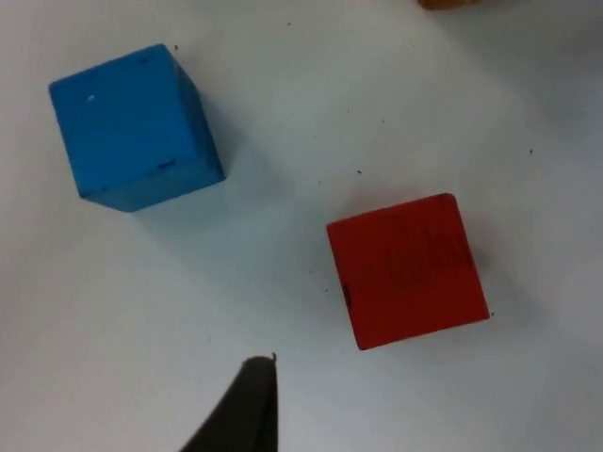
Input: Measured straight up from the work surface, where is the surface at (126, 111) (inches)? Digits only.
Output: 1.9
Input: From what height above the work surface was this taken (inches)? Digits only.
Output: 10.3
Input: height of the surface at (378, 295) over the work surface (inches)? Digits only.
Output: 1.9
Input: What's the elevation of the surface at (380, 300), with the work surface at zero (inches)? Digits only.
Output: 1.9
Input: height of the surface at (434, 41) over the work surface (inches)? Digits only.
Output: 0.0
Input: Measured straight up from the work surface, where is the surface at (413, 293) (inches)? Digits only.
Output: 1.9
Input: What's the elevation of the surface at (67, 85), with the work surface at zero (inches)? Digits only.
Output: 1.9
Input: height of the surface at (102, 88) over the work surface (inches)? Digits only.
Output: 1.9
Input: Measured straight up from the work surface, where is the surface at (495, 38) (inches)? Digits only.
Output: 0.0
